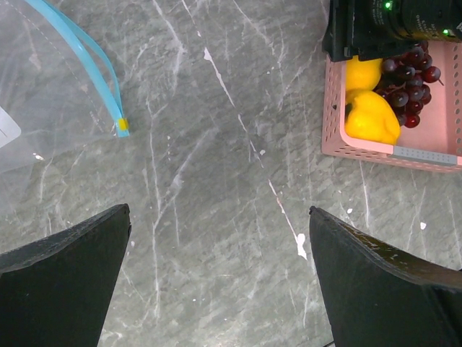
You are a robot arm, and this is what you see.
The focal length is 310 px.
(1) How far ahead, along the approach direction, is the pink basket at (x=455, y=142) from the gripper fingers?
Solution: 238 mm.
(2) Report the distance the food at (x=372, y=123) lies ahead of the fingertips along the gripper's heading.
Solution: 203 mm.
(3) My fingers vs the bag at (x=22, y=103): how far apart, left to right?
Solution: Left: 275 mm.
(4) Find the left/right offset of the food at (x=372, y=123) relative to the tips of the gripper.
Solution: Right: 174 mm.
